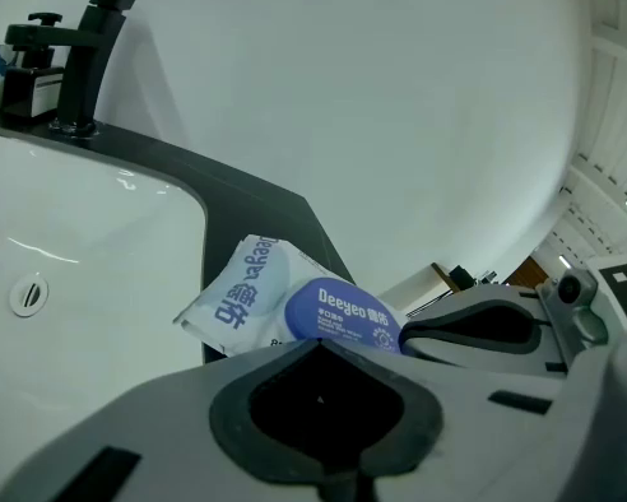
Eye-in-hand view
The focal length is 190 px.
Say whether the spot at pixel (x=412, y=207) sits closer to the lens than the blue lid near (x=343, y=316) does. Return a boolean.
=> false
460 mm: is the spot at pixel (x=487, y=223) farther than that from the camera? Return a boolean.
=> true
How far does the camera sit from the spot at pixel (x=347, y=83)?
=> 252 mm
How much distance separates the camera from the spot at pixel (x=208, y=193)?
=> 208 mm
